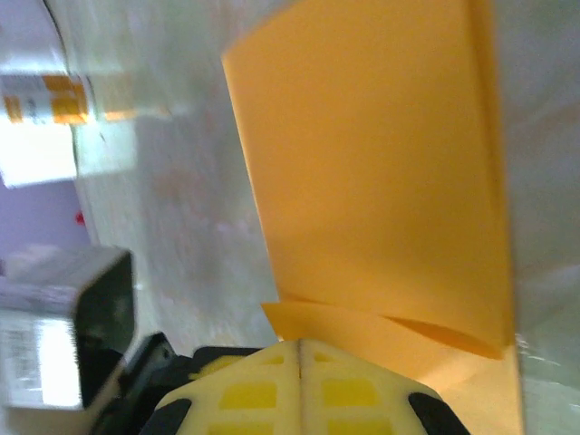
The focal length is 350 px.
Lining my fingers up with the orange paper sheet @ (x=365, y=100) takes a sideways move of 20 mm right.
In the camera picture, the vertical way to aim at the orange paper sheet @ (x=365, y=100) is up.
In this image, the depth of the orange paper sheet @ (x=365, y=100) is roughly 104 mm.
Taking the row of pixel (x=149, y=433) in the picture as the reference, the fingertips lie above it.
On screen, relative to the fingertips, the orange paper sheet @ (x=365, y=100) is higher.
